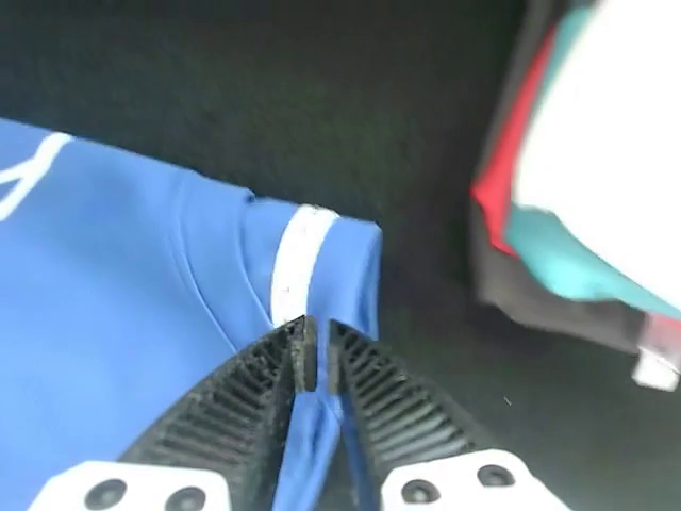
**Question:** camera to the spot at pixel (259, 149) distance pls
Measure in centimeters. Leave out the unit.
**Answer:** 19.9

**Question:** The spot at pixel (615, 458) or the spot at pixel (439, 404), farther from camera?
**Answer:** spot at pixel (615, 458)

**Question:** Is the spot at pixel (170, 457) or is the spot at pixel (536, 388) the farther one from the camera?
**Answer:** spot at pixel (536, 388)

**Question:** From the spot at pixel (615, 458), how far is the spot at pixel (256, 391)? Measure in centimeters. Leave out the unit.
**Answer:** 16.9

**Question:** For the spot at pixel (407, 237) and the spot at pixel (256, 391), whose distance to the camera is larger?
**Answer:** spot at pixel (407, 237)

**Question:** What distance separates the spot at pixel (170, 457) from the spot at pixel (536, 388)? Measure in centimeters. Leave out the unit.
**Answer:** 15.9

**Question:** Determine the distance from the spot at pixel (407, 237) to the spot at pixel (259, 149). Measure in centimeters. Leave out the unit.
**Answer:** 7.1

